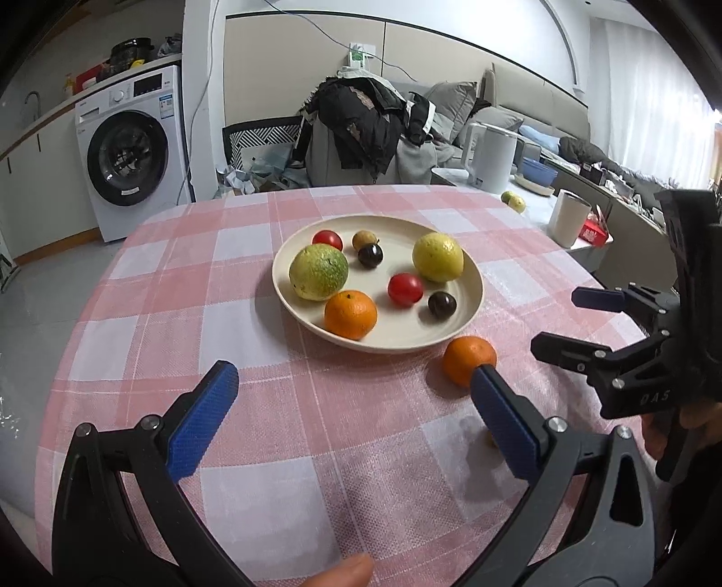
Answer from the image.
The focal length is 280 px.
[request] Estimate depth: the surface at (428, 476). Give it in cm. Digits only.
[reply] 13.4
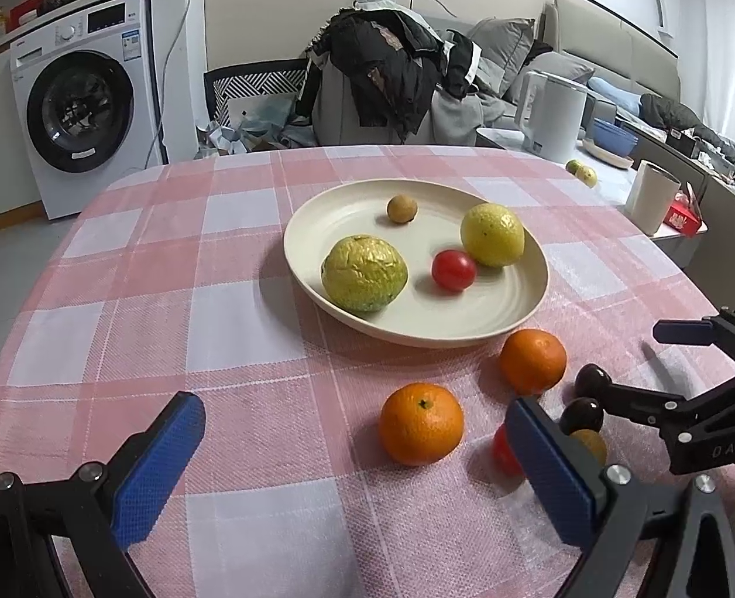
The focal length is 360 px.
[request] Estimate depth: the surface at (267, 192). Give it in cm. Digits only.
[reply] 35.0
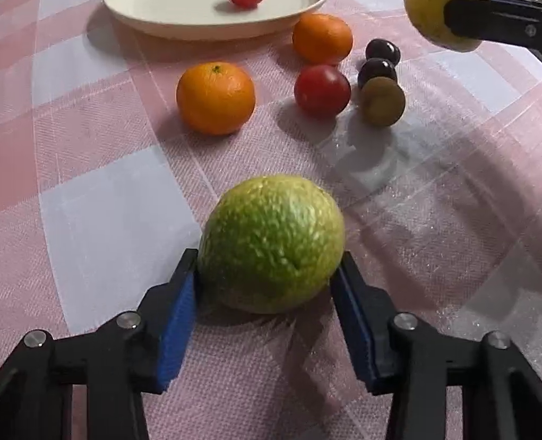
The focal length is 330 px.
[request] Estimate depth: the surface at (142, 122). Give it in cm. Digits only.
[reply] 16.5
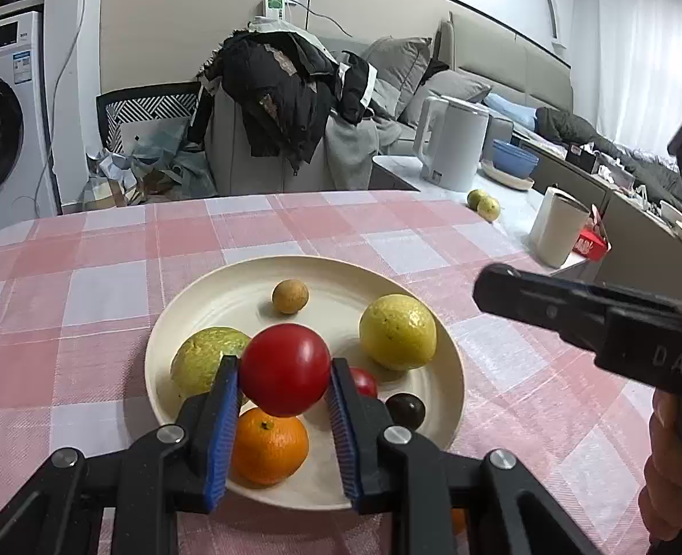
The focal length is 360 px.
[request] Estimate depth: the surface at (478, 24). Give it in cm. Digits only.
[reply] 171.2
